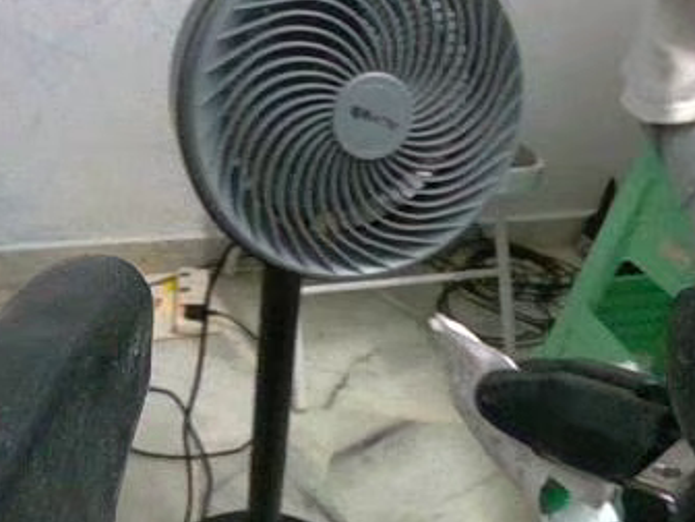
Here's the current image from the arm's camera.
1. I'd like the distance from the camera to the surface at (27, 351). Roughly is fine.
0.07 metres.
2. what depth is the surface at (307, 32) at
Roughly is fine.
0.55 metres.
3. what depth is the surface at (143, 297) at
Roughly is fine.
0.10 metres.
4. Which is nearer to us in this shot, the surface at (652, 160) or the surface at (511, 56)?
The surface at (511, 56).
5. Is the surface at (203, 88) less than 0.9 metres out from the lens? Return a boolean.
True
